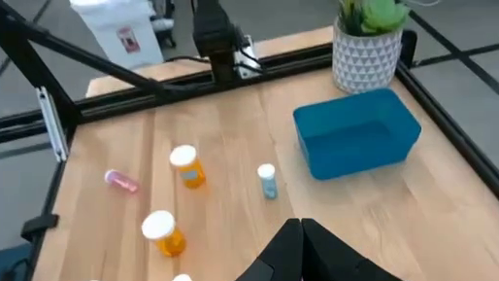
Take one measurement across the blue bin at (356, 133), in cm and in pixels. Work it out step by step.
Real size ≈ 13.7 cm
Opposite edges: (350, 95), (368, 169)
Size in the image = √((368 − 350)² + (169 − 95)²) = 76 px
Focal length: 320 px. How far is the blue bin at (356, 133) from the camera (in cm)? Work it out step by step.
Distance = focal length × real size / size in the image = 320 × 13.7 / 76 = 57.7 cm
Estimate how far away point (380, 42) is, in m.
0.561
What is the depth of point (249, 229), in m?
0.488
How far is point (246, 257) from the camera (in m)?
0.460
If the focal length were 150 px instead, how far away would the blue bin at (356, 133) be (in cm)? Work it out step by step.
Distance = focal length × real size / size in the image = 150 × 13.7 / 76 = 27.0 cm
